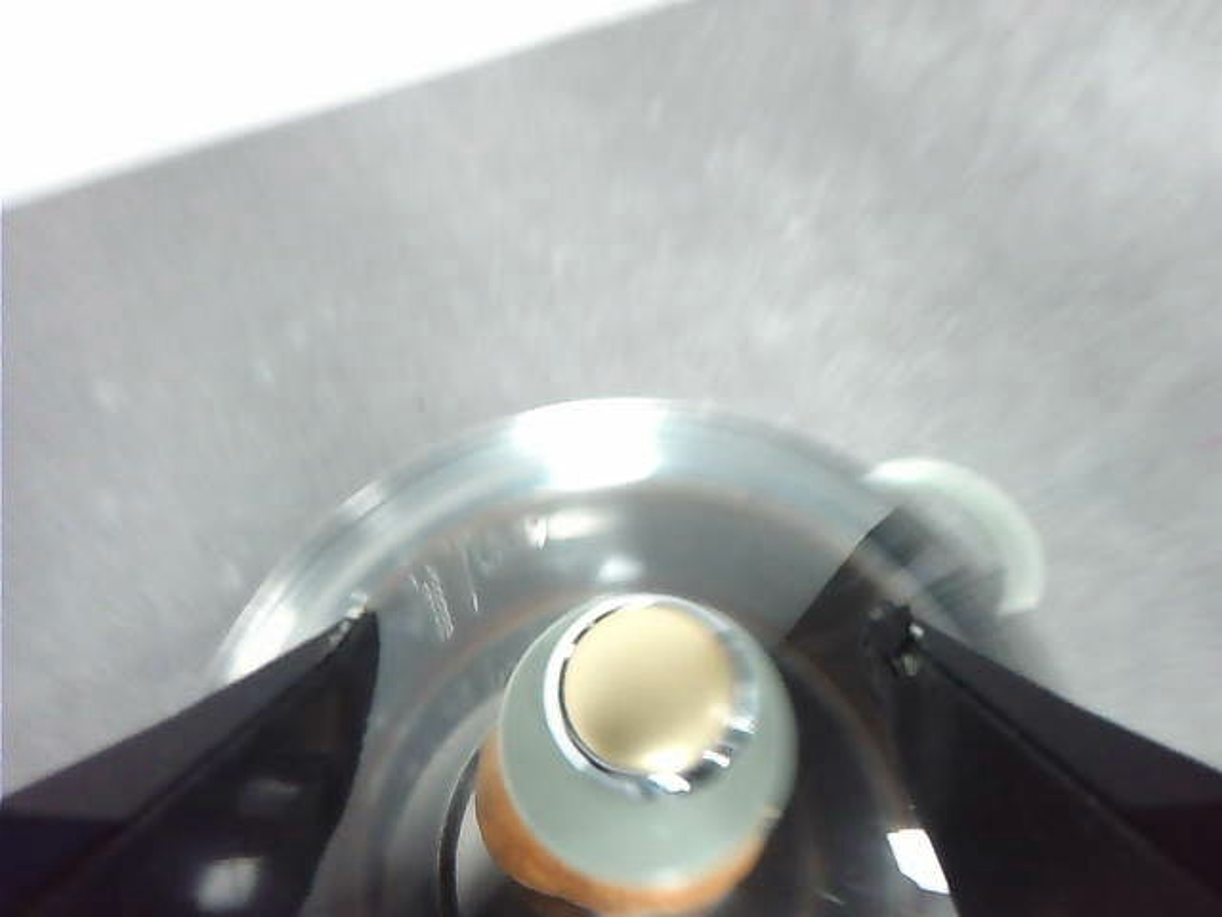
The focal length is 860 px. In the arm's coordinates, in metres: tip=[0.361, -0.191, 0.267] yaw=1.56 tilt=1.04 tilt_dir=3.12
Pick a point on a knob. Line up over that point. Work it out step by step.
Knob: at (652, 698)
Spot straight below the gripper: (623, 785)
Gap right in the picture: about 0.006 m
Gap up in the picture: about 0.016 m
Picture right, in the arm's axes = (cos(yaw), sin(yaw)) = (cos(1.56), sin(1.56)) = (0.011, 1.000)
Picture up, in the arm's axes = (-sin(yaw), cos(yaw)) = (-1.000, 0.011)
Move = gap right * picture right + gap up * picture up = 0.006 * (0.011, 1.000) + 0.016 * (-1.000, 0.011) = (-0.016, 0.006) m
Goal = tip + move = (0.361, -0.191) + (-0.016, 0.006) = (0.345, -0.185) m
Distance to move = sqrt((-0.016)^2 + 0.006^2) = 0.017 m
Lined up before the move (within 0.02 m)? 0.017 < 0.02, so yes
